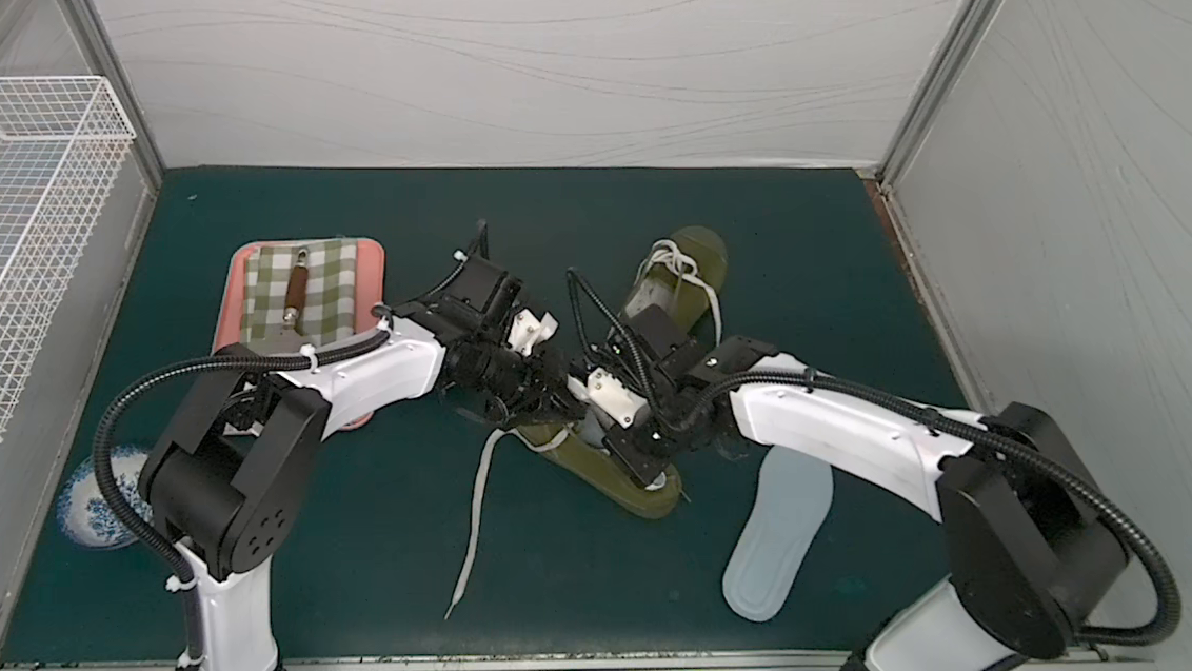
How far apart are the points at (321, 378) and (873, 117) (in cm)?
100.4
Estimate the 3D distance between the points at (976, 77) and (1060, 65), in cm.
16.2
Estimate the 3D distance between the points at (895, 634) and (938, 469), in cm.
22.3
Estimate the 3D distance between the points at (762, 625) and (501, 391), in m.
0.36
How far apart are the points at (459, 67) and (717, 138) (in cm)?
42.8
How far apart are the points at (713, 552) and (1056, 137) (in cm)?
63.5
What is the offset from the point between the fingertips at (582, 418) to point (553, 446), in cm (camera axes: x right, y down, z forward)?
-3.3, 3.2, 0.5
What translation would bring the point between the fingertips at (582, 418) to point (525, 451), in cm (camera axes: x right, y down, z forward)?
-6.4, 4.4, 2.8
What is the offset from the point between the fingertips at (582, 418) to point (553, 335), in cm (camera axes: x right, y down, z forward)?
-3.2, -9.3, 1.6
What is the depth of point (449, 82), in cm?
114.6
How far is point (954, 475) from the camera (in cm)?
46.8
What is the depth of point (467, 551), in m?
0.85
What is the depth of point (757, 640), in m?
0.81
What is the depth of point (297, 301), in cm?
105.6
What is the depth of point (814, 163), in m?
1.28
